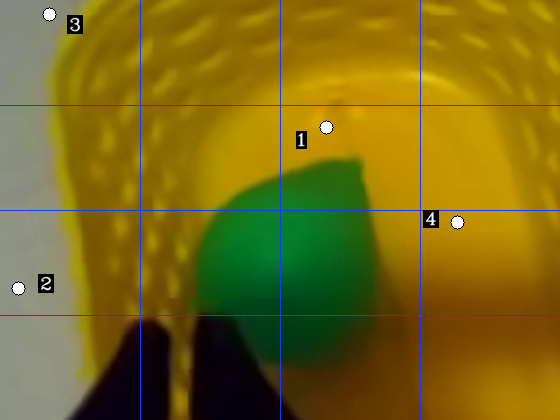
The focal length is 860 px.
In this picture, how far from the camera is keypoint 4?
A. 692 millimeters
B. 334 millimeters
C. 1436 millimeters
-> B
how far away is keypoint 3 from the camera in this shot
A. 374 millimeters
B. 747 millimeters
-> A
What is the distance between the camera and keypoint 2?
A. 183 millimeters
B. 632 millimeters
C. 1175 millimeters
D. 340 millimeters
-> D
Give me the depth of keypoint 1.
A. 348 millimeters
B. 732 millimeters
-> A
